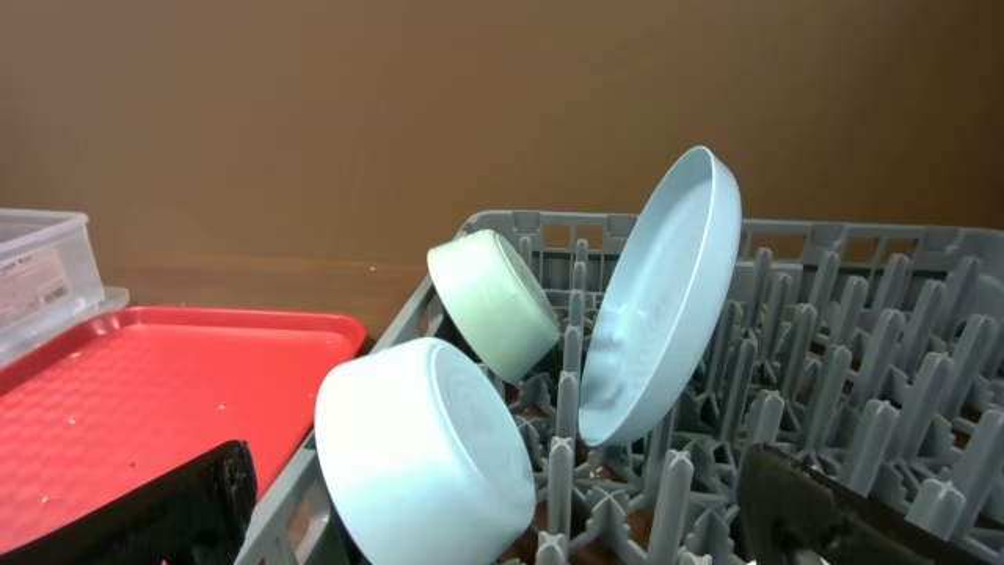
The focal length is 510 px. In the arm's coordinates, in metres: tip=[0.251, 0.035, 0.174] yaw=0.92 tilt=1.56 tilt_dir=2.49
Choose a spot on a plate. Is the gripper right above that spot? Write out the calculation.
Plate: pixel (664, 298)
Where the gripper would land: below the picture
Error right in the picture ≈ 0.111 m
Error up in the picture ≈ 0.237 m
Picture right, in the arm's axes = (cos(yaw), sin(yaw)) = (cos(0.92), sin(0.92)) = (0.606, 0.796)
Picture up, in the arm's axes = (-sin(yaw), cos(yaw)) = (-0.796, 0.606)
Move = error right × picture right + error up × picture up = 0.111 × (0.606, 0.796) + 0.237 × (-0.796, 0.606) = (-0.121, 0.232) m
New position = tip + move = (0.251, 0.035) + (-0.121, 0.232) = (0.130, 0.267) m
Length of the move = √((-0.121)² + 0.232²) = 0.262 m
Lined up (within 0.02 m)? 0.262 ≥ 0.02, so no
